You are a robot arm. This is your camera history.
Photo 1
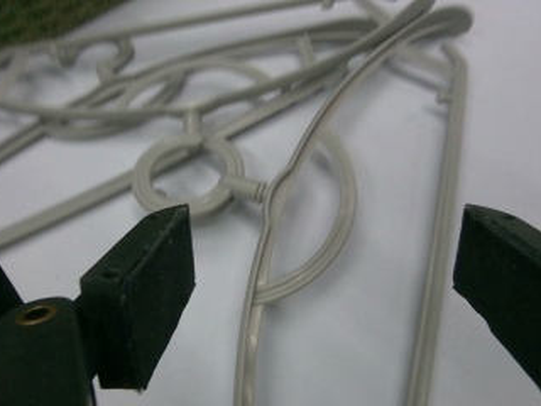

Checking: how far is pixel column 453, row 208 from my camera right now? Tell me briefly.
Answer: Roughly 219 mm from the viewpoint.
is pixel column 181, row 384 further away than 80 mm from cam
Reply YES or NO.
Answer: YES.
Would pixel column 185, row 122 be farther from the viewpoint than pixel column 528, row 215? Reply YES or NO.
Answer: YES.
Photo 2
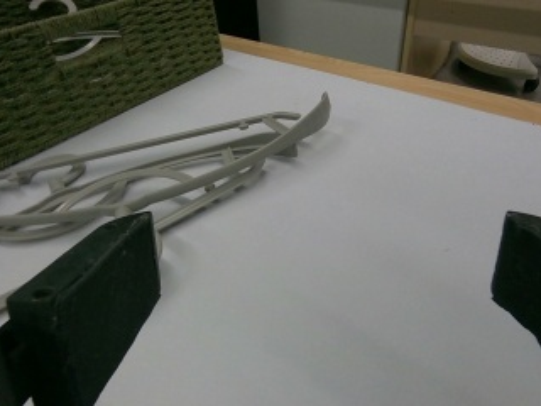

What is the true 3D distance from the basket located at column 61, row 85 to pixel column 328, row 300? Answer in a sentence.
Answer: It comes to 372 mm.
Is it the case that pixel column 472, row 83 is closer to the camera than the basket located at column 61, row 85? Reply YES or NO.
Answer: NO.
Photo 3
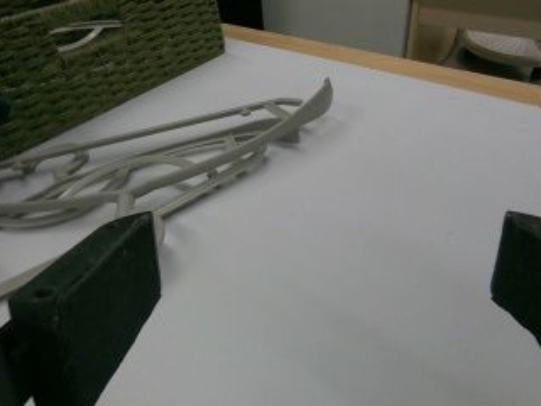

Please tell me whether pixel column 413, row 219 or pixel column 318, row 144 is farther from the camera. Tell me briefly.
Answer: Probably pixel column 318, row 144.
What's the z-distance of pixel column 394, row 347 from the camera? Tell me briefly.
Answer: 208 mm, roughly.
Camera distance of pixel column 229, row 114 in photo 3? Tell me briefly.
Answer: Around 396 mm.
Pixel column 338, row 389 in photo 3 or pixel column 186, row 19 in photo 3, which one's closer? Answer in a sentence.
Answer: It's pixel column 338, row 389 in photo 3.
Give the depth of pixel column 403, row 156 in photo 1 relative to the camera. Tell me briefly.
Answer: About 243 mm from the camera.
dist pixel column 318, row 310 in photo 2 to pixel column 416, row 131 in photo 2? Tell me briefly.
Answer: Roughly 241 mm.
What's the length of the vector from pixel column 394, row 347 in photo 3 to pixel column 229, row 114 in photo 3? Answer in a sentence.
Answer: I'd say 284 mm.
